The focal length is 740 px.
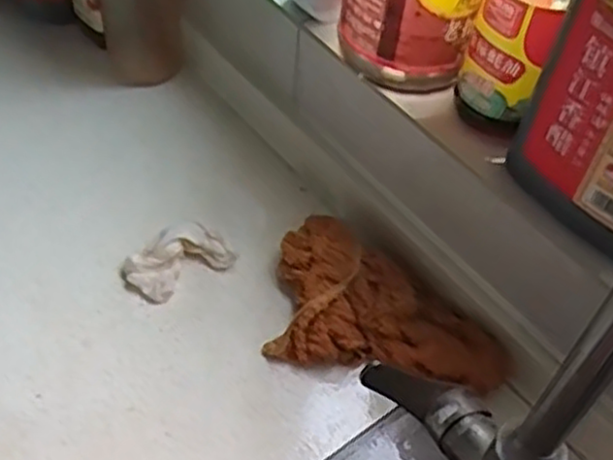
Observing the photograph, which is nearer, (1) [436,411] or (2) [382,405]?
(1) [436,411]

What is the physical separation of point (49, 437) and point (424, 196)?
14.44 inches

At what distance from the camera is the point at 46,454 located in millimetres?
526

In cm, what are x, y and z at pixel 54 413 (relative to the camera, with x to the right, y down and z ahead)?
(-18.7, 13.7, 54.4)

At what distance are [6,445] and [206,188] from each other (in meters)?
0.331

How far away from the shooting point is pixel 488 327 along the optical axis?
0.571 meters

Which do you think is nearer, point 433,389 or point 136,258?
point 433,389

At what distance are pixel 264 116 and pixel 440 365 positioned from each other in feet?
1.213

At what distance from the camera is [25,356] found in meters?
0.572

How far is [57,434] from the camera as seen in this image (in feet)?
1.753

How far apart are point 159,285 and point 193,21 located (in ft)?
0.936

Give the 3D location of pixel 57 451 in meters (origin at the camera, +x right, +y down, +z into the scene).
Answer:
(-0.180, 0.160, 0.527)

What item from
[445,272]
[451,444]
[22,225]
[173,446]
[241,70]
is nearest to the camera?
[451,444]

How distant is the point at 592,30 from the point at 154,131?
17.94 inches

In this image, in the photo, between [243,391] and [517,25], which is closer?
[517,25]

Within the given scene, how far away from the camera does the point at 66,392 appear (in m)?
0.555

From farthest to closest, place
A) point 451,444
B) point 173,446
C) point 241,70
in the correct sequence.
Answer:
point 241,70 > point 173,446 > point 451,444

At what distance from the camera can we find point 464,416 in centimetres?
46.6

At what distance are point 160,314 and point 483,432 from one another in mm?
279

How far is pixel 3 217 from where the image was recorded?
0.665m

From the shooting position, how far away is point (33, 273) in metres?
0.630

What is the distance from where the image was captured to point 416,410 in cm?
48.2

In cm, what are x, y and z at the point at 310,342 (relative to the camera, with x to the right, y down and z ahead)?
(0.3, 8.7, 56.7)
